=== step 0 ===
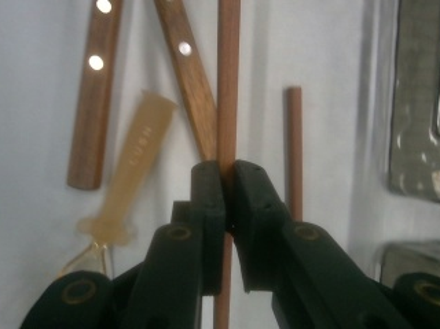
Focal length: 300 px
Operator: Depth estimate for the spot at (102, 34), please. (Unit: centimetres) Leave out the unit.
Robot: 13.7
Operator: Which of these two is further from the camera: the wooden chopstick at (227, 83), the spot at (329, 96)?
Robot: spot at (329, 96)
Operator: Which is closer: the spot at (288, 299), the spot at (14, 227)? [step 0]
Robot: spot at (288, 299)
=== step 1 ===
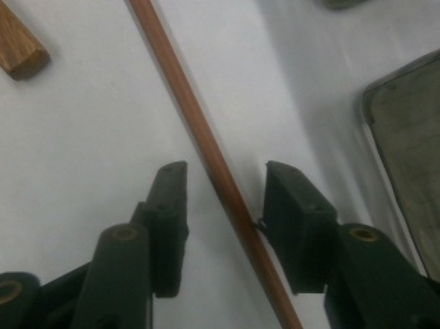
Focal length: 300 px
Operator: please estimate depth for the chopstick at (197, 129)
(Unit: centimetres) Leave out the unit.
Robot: 11.6
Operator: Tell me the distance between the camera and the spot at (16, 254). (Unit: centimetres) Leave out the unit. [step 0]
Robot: 14.5
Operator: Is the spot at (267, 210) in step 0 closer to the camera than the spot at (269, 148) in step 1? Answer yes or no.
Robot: Yes
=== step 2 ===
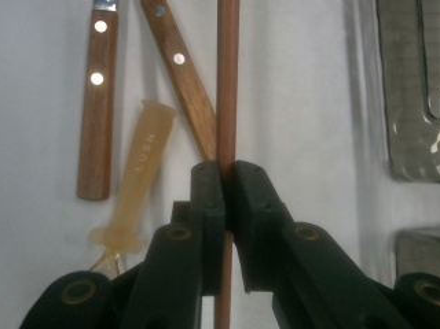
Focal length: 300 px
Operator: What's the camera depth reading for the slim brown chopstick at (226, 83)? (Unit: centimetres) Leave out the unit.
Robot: 8.5
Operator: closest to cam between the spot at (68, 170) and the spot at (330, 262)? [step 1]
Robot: spot at (330, 262)
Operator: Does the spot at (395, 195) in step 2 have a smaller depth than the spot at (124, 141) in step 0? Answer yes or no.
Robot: No
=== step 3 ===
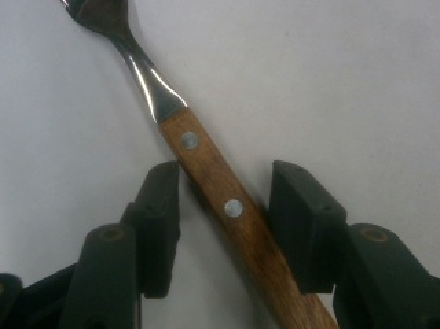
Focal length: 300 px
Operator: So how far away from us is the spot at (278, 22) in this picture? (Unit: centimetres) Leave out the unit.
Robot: 11.7
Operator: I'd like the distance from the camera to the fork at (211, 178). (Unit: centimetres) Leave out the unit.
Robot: 10.0
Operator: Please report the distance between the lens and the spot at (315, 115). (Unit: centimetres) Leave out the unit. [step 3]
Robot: 11.5
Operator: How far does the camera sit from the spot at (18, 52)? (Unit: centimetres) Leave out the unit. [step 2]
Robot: 14.7
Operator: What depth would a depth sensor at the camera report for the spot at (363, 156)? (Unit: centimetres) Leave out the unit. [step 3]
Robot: 11.5
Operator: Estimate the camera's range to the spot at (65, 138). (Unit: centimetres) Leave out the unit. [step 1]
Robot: 11.2
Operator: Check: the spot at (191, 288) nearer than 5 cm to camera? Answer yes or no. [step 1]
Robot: No
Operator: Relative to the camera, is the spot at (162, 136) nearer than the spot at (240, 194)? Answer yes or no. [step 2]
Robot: No
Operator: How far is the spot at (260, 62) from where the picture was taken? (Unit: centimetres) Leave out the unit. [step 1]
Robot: 12.0
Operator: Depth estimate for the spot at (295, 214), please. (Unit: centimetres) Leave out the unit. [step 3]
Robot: 7.7
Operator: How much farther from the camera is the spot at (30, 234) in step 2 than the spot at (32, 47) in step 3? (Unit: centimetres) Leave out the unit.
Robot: 3.6
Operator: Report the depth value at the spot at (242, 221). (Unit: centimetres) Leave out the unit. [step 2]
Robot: 8.1
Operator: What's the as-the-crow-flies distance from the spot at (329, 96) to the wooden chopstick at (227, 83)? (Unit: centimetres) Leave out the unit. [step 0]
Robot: 12.0
